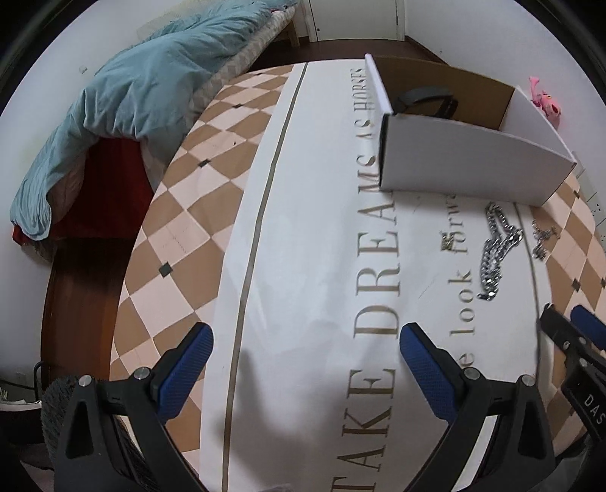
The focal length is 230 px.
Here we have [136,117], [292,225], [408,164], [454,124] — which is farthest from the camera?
[136,117]

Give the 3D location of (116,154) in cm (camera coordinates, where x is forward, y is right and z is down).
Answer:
(29.0, -34.4, -18.9)

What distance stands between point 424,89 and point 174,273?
0.268m

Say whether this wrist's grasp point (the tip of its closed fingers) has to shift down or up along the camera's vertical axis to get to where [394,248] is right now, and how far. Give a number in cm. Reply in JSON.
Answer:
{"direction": "up", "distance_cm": 4.1}

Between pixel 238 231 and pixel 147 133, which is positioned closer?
pixel 238 231

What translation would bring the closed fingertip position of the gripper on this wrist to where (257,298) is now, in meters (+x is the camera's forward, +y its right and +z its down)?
(0.023, -0.031, -0.007)

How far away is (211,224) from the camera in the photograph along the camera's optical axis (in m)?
0.186

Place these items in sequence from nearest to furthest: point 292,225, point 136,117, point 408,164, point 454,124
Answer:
point 454,124 → point 408,164 → point 292,225 → point 136,117

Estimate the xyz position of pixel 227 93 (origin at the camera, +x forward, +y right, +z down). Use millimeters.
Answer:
(297, -127, -270)

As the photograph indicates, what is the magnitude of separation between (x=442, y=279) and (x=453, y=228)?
0.043 meters

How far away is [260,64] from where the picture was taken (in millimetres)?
1398

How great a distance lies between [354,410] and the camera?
4.52 inches

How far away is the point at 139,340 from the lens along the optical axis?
0.511 feet

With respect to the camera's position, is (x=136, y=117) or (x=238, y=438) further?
(x=136, y=117)

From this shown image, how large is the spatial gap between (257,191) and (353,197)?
80 millimetres

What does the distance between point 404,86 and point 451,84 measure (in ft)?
0.176

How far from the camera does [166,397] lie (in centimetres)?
6.0

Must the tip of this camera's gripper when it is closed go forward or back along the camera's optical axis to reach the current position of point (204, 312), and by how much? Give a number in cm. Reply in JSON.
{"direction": "forward", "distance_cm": 2.6}

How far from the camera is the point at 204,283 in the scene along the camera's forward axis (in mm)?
165

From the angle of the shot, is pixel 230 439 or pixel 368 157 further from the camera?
pixel 368 157

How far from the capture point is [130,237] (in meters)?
0.540

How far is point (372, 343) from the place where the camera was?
129mm

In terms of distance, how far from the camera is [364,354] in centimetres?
12.7

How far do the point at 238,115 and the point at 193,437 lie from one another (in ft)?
1.128

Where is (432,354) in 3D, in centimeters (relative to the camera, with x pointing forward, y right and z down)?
(8.0, 5.3, 4.0)

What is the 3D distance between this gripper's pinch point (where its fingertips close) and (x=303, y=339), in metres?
0.017
